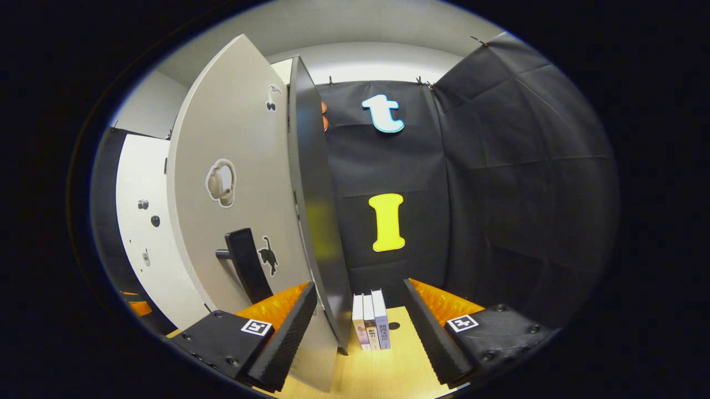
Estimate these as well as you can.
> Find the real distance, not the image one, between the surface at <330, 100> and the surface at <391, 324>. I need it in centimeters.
121.6 cm.
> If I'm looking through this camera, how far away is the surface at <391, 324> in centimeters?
54.5 cm.
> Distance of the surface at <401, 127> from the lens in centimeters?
75.8 cm.
